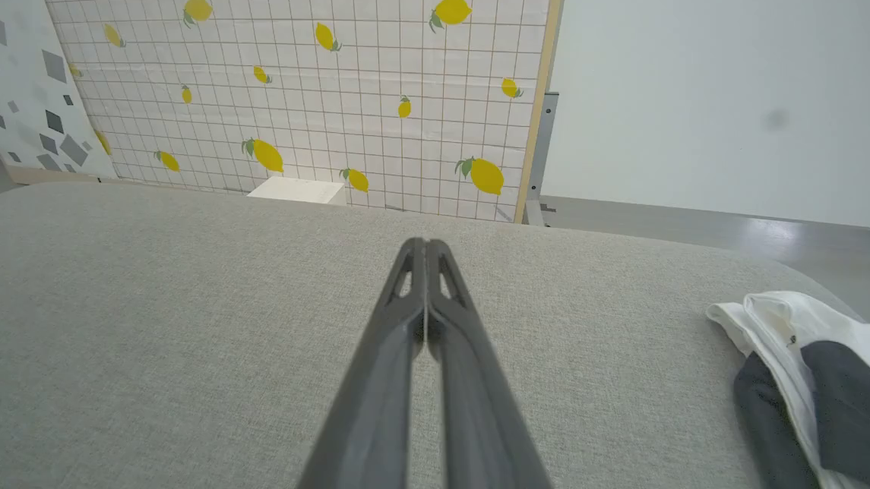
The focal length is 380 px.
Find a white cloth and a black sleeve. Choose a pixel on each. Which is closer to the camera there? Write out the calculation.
White cloth: pixel (781, 320), depth ~ 25.1 cm
Black sleeve: pixel (781, 463), depth ~ 19.1 cm
Compare the depths: 19.1 < 25.1
Closer: black sleeve
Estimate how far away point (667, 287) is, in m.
0.335
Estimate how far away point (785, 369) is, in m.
0.226
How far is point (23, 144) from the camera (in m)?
1.246
